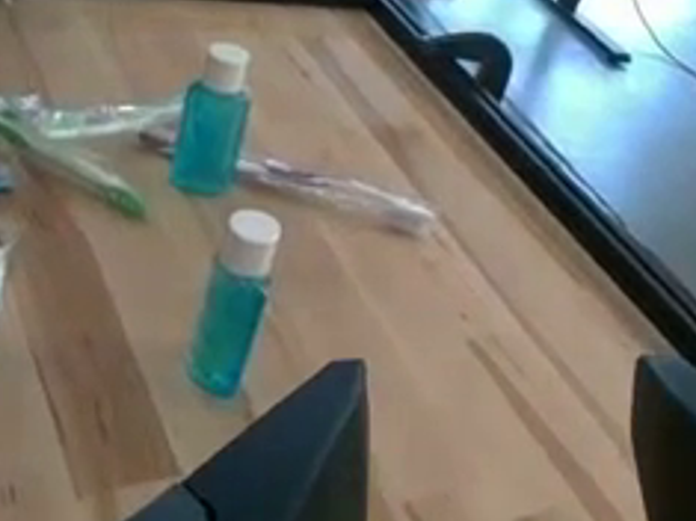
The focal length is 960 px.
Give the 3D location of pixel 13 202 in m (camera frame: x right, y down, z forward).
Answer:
(-0.174, -0.031, 0.516)

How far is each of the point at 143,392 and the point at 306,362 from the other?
83 millimetres

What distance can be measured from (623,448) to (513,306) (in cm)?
11.1

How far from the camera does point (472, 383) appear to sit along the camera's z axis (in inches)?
19.73

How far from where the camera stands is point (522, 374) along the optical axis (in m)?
0.52

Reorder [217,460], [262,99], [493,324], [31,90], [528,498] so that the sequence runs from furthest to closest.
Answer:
[262,99] → [31,90] → [493,324] → [528,498] → [217,460]

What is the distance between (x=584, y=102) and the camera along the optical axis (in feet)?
9.80

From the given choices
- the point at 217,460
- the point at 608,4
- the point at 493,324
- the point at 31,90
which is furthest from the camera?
the point at 608,4

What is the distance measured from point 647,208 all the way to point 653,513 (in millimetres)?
2594

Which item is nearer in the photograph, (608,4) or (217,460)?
(217,460)

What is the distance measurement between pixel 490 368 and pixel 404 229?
0.393ft

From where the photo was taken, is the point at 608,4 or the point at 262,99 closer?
the point at 262,99

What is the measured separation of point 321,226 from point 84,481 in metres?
0.23

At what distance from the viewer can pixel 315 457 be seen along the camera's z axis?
3.11 inches

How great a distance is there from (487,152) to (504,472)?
31.0 centimetres

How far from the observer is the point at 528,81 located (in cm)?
299.7

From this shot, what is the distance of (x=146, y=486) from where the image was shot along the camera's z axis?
399mm

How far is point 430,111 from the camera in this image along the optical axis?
2.400 feet

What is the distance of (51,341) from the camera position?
44.8cm

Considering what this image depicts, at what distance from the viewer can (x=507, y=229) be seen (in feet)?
2.07

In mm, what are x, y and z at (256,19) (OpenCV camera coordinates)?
(-72, -194, 770)

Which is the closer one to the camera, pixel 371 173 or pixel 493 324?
pixel 493 324

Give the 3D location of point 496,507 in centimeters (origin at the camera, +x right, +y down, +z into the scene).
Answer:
(6.9, 11.3, 43.7)
